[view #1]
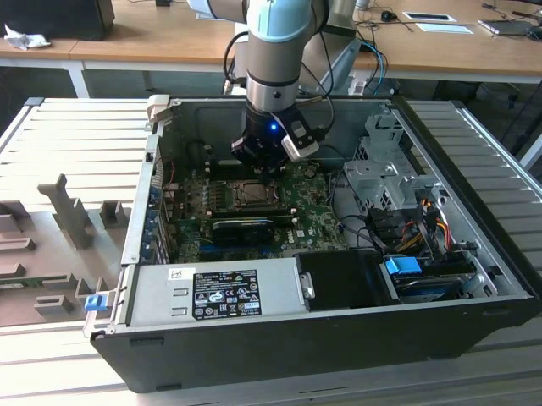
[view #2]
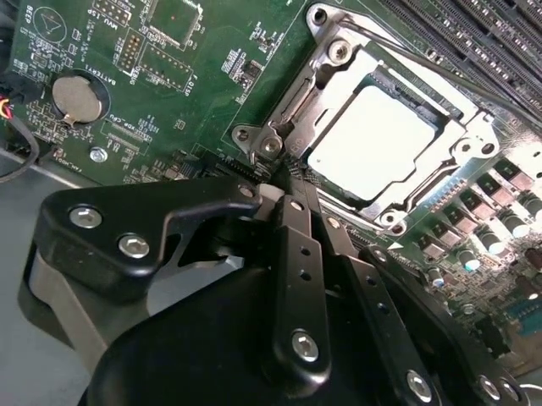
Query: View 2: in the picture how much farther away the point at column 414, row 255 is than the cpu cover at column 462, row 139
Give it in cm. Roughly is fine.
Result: It's 5 centimetres farther away.
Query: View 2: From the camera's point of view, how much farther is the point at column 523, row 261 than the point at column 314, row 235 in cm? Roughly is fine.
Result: By about 6 centimetres.
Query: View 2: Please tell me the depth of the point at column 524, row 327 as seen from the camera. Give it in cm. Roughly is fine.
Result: Estimated at 20 centimetres.
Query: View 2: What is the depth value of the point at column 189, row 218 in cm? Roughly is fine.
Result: I'd estimate 9 centimetres.
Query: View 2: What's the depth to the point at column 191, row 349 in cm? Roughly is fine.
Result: Approximately 6 centimetres.
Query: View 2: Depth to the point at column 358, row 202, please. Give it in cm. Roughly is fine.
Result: It's 16 centimetres away.
